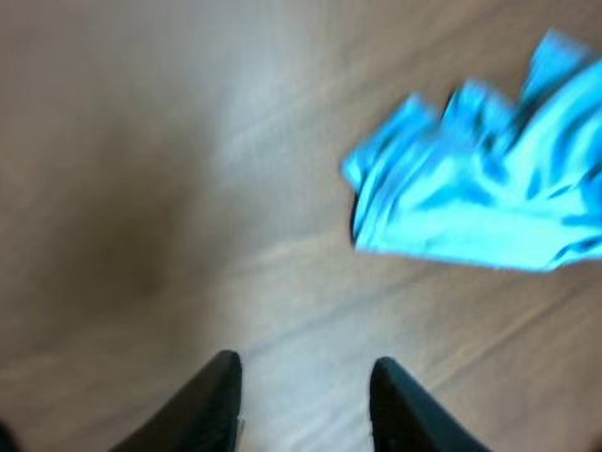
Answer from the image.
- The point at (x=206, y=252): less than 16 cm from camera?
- No
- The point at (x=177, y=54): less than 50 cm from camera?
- Yes
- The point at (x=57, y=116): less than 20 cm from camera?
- No
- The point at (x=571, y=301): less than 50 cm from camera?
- Yes
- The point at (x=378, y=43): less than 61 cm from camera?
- Yes
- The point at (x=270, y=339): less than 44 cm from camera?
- Yes
